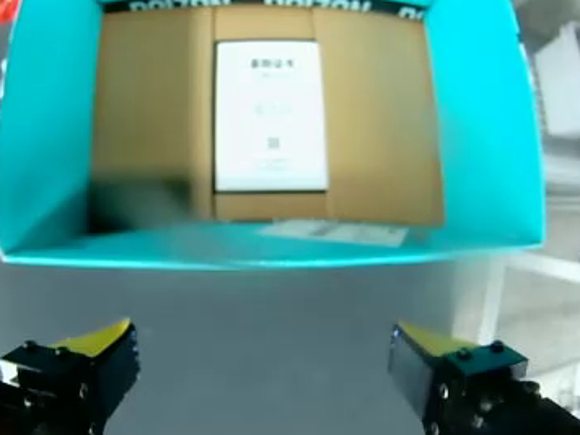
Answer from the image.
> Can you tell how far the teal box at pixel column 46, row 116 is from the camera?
Depth: 234 mm.
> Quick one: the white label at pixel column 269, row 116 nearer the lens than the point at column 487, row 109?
nope
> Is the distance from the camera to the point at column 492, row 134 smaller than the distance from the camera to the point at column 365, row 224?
yep
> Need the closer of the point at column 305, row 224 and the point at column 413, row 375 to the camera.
I'd say the point at column 413, row 375.
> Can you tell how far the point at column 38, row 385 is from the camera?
About 61 mm from the camera.
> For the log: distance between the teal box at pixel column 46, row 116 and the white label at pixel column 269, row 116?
approx 217 mm
